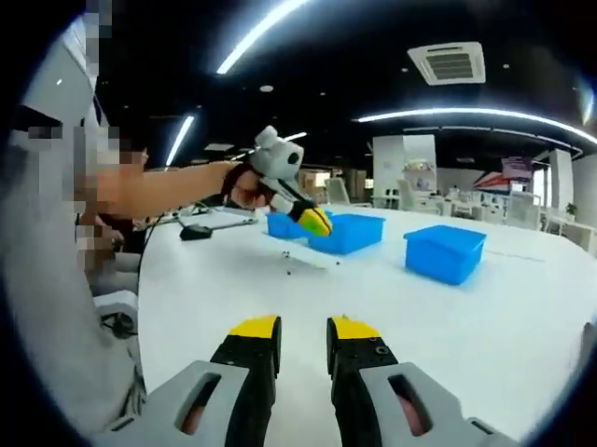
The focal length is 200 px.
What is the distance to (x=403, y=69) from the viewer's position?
180.5cm

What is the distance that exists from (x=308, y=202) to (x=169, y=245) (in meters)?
0.39

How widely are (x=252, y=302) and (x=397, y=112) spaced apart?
4157mm

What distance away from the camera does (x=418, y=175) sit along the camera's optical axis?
343.3 cm

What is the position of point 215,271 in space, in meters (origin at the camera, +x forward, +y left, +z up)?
(0.295, 0.146, -0.078)

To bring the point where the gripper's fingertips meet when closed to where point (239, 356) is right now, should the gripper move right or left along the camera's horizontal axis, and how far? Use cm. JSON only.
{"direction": "left", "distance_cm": 3.8}

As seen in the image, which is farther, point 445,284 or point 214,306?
point 445,284

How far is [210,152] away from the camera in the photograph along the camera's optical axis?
15.940 ft

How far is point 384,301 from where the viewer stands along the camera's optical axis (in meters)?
0.21

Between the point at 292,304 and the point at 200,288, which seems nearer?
the point at 292,304

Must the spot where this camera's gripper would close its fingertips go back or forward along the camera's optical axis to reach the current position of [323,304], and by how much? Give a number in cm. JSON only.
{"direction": "forward", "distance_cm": 8.3}

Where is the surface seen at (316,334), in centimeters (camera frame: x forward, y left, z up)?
(16.0, -1.1, -10.1)

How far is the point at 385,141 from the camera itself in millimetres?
4570

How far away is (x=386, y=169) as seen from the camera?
4660 millimetres

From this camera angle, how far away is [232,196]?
1.117 ft

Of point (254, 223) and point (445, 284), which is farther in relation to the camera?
point (254, 223)

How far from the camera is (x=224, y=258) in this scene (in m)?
0.35

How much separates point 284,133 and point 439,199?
399.2 cm

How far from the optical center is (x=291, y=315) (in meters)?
0.19

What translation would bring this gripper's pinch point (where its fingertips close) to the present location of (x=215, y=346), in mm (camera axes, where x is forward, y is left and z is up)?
(7, 89, -52)

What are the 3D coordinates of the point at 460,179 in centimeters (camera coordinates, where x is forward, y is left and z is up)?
(390.5, -413.1, 120.2)

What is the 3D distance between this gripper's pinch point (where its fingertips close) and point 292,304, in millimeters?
93

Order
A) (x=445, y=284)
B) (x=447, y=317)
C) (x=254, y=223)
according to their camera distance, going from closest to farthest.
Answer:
(x=447, y=317) < (x=445, y=284) < (x=254, y=223)

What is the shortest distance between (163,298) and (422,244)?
37.5 centimetres

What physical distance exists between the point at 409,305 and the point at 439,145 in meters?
5.73

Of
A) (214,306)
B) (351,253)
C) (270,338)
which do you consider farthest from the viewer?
(351,253)

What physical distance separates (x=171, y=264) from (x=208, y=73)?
3130mm
